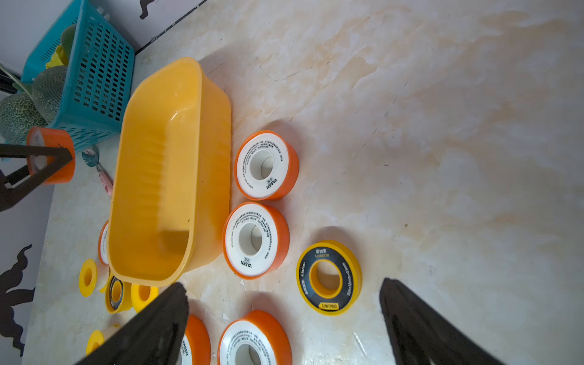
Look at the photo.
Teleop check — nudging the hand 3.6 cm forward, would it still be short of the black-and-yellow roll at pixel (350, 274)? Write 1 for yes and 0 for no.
1
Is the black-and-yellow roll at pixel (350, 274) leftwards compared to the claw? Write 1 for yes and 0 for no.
0
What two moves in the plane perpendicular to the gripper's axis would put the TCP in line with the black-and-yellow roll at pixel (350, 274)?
right 5.3 cm, then down 5.7 cm
